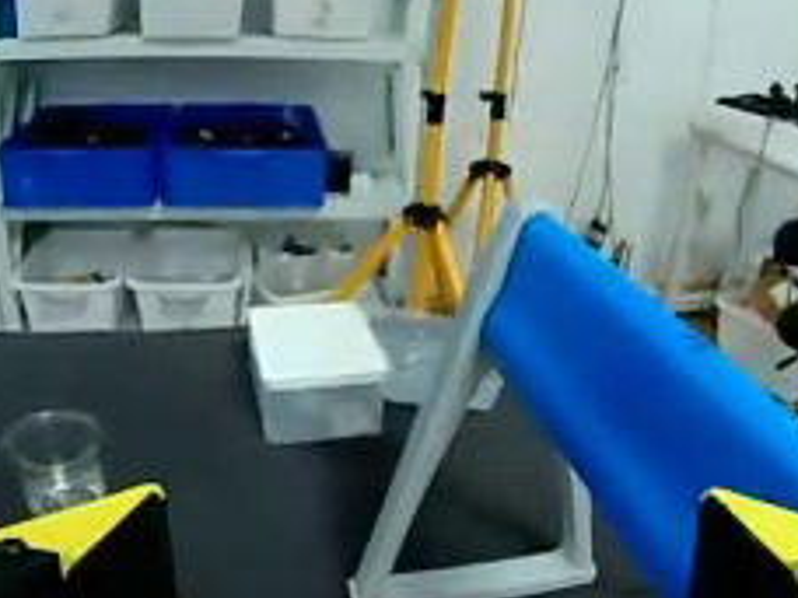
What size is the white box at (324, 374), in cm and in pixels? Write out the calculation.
Actual span ~ 10.7 cm
Edges: (253, 374), (386, 374)
Span in pixels = 386 - 253 = 133 px
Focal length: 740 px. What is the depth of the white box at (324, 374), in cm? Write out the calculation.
Depth = focal length * actual span / span in pixels = 740 * 10.7 / 133 = 59.5 cm
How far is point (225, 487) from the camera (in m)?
0.525
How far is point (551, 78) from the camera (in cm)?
253.6
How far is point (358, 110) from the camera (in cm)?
237.1
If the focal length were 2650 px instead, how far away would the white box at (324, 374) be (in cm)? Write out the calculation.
Depth = focal length * actual span / span in pixels = 2650 * 10.7 / 133 = 213.2 cm
